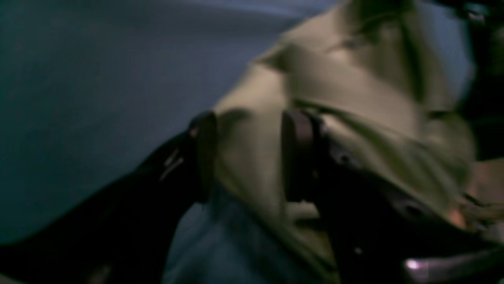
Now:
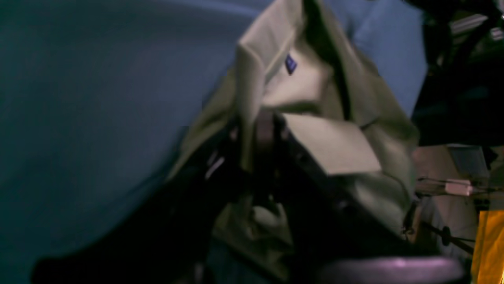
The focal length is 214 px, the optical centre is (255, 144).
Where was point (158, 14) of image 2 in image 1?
[195, 19]
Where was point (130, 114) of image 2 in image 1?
[172, 89]
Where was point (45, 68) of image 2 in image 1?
[118, 55]
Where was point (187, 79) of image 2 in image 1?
[215, 66]
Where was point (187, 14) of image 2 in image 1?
[217, 18]
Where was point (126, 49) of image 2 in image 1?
[171, 44]
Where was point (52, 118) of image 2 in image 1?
[120, 88]
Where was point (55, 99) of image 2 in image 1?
[123, 75]
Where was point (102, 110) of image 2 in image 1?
[152, 85]
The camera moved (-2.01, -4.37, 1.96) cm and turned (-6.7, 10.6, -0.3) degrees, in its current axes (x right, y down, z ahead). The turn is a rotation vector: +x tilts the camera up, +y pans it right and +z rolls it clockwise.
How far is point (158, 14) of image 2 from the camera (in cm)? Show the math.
Same point in image 1: (195, 19)
Lens distortion: small
With the camera's turn undone = (195, 19) rotated by (6.7, -10.6, 0.3) degrees = (143, -30)
Shift in y = -30 - 14 = -44 px
Pixels from centre = -30 - 144 = -174 px
Depth = (focal length * move down - pixels from centre * move ahead) / shift = (214 * (-4.37) - (-174) * 1.96) / (-44) = (-935.18 - (-341.04)) / (-44) = -594.14 / (-44) = 13.5 cm
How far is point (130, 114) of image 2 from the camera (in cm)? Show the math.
Same point in image 1: (172, 89)
Lens distortion: small
With the camera's turn undone = (172, 89) rotated by (6.7, -10.6, 0.3) degrees = (118, 54)
Shift in y = 54 - 114 = -60 px
Pixels from centre = 54 - 144 = -90 px
Depth = (focal length * move down - pixels from centre * move ahead) / shift = (214 * (-4.37) - (-90) * 1.96) / (-60) = (-935.18 - (-176.4)) / (-60) = -758.78 / (-60) = 12.6 cm
